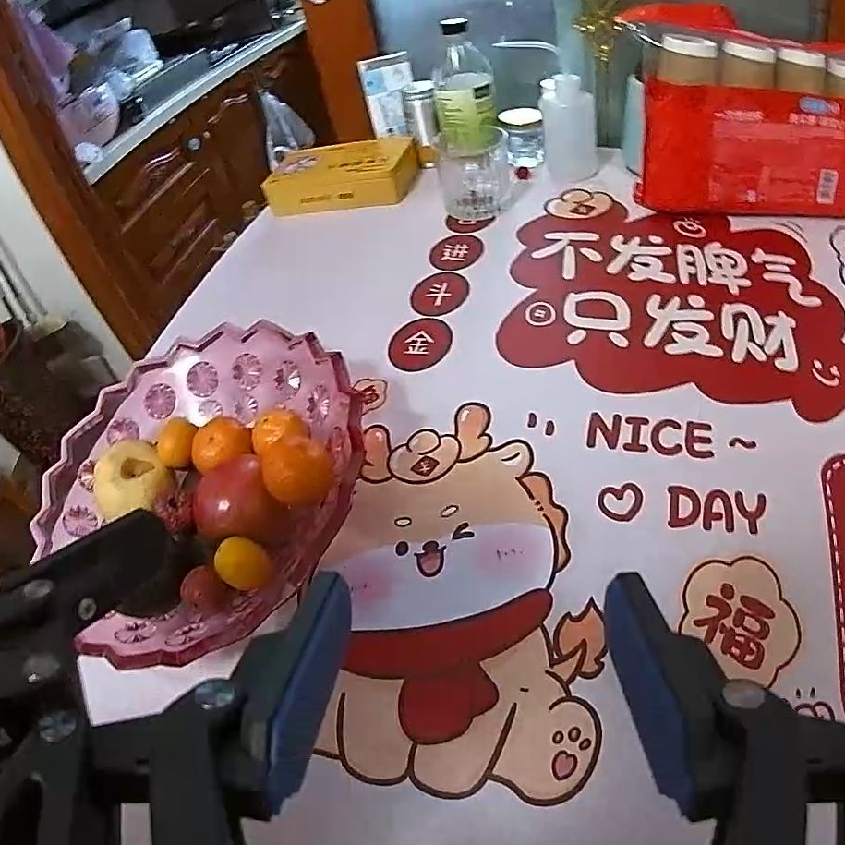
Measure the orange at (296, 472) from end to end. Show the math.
True size ≈ 4.3 cm
Opposite edges: (290, 436), (303, 505)
Apparent size = √((303 - 290)² + (505 - 436)²) = 70 px
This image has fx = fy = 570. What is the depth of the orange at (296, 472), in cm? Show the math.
Distance from the camera = focal length · true size / apparent size = 570 · 4.3 / 70 = 35.0 cm
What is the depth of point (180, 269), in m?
1.402
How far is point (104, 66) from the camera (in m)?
1.066
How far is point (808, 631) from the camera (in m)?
0.290
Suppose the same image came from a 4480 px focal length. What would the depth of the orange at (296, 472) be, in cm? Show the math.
Distance from the camera = focal length · true size / apparent size = 4480 · 4.3 / 70 = 275.2 cm
